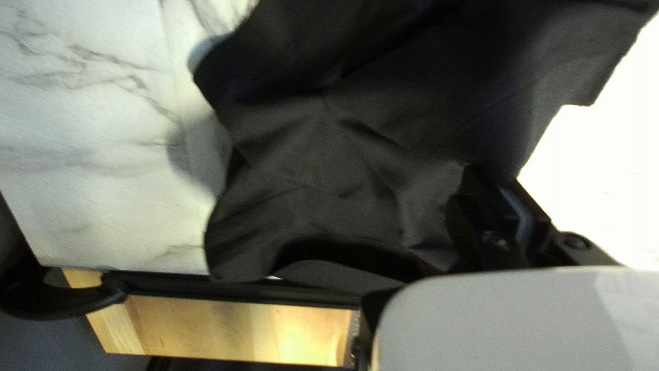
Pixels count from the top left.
the t-shirt at x=330, y=152-the point at x=496, y=231 closer to camera: the point at x=496, y=231
the point at x=285, y=318 observed depth: 15.7 inches
the point at x=191, y=104 depth: 9.8 inches
distant one of the point at x=588, y=149, the point at x=404, y=313: the point at x=588, y=149
the point at x=541, y=154 or the point at x=177, y=316 farther away: the point at x=177, y=316
